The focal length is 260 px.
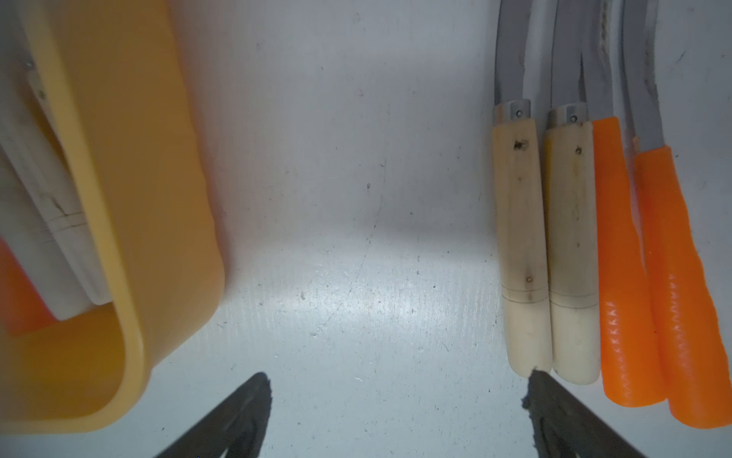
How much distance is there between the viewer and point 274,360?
0.172 m

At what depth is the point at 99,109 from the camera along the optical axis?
3.45 inches

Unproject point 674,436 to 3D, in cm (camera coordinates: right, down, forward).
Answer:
(17.3, 10.8, 14.5)

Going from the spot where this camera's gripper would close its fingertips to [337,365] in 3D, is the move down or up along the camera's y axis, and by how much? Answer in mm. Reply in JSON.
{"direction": "down", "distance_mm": 28}

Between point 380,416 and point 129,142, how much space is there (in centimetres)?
18.9

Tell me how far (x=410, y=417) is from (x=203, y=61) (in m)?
0.231

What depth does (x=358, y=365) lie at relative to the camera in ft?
0.540

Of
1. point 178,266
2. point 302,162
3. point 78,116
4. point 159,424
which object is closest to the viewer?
point 78,116

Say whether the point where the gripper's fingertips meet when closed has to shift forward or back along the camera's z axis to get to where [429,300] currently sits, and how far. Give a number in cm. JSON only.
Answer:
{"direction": "forward", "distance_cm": 5.8}

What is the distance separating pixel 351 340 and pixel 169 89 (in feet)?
0.519

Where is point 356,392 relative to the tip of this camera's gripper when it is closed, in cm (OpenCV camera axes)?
(-1.5, 4.5, 7.3)

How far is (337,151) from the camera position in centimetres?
14.1

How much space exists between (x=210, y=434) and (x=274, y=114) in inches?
5.20

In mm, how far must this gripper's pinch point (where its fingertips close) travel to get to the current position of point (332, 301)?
72

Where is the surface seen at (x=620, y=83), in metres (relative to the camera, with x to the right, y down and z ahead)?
(0.117, -0.067, 0.121)

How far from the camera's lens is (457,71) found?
12.7cm

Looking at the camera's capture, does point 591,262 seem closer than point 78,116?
No

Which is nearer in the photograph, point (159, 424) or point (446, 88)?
point (446, 88)

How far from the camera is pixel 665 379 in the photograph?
0.124 meters

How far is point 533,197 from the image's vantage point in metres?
0.119

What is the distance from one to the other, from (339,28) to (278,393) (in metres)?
0.208

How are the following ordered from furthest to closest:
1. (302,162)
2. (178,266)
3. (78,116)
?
1. (302,162)
2. (178,266)
3. (78,116)

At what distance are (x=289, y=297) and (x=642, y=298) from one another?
18.7cm

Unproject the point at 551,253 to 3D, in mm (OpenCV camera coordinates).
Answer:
(89, 9, 128)

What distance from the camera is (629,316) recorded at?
0.124 metres

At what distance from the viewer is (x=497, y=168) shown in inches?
4.82
